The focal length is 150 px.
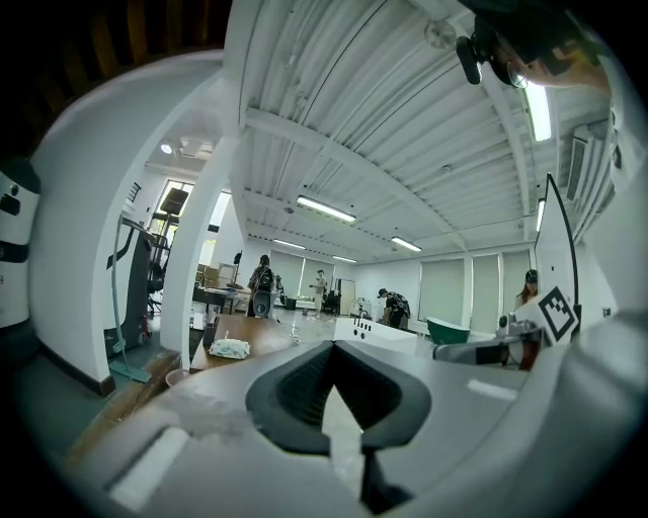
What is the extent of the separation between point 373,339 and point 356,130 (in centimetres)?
281.0

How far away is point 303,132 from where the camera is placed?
4.613 ft

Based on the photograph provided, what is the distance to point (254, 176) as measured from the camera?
242.6 centimetres

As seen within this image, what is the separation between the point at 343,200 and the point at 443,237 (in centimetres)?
280.7

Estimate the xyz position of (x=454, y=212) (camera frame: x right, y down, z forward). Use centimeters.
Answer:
(249.6, -99.5, 243.9)

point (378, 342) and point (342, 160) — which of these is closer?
point (342, 160)

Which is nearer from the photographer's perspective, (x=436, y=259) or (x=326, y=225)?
(x=326, y=225)

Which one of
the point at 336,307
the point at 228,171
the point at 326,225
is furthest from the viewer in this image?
the point at 336,307

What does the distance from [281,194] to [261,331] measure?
108.57 inches

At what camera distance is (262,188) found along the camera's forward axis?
2.791m

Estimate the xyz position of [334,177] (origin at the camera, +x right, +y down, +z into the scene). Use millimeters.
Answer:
(113, -1379, 2269)

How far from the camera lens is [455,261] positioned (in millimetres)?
3815

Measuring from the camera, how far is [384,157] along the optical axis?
1708 millimetres

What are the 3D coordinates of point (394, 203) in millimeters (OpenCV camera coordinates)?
(1269, -1131, 2671)

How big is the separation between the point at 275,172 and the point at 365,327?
9.889 ft

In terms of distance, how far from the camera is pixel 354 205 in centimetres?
298.4

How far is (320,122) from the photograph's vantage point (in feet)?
4.464

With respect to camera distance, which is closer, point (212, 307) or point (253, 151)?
point (253, 151)

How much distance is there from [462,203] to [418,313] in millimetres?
3713

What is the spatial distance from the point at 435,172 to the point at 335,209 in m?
1.710

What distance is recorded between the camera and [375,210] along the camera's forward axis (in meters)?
3.053

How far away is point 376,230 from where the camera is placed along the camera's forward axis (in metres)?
3.932

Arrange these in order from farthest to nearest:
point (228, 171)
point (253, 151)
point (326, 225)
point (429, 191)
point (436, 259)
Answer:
point (436, 259), point (326, 225), point (429, 191), point (253, 151), point (228, 171)
